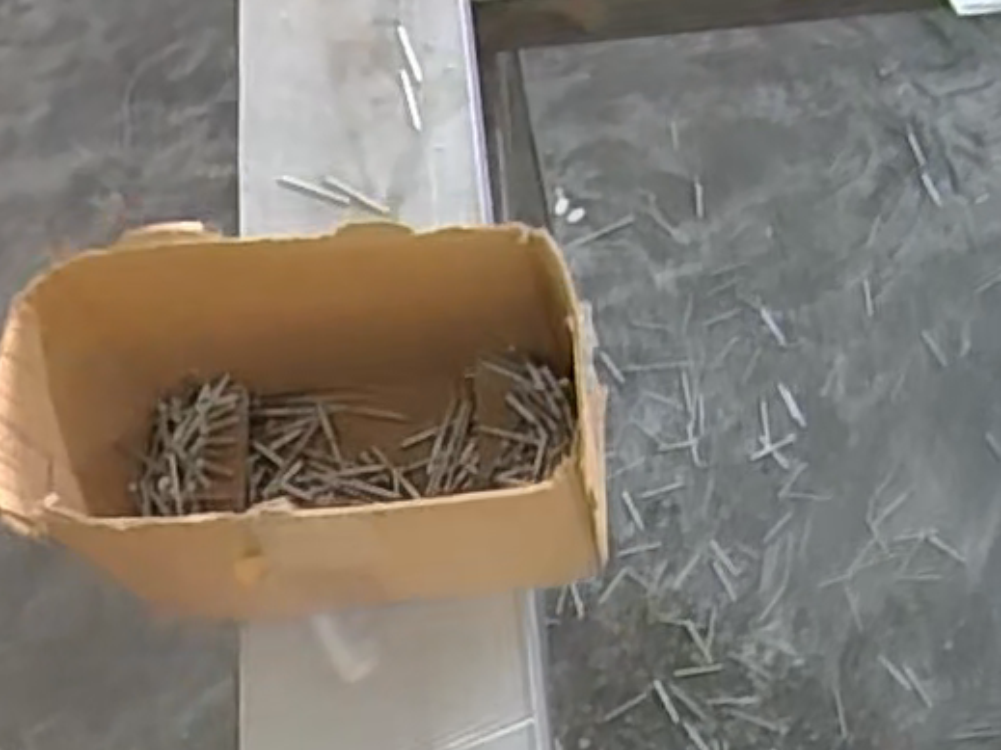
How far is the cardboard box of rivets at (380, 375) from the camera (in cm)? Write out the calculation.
Opposite edges: (0, 422), (606, 422)
Real span ≈ 30.1 cm
Apparent span = 606 − 0 = 606 px
Focal length ≈ 1270 px
Distance = focal length × real span ÷ apparent span = 1270 × 30.1 ÷ 606 = 63.1 cm
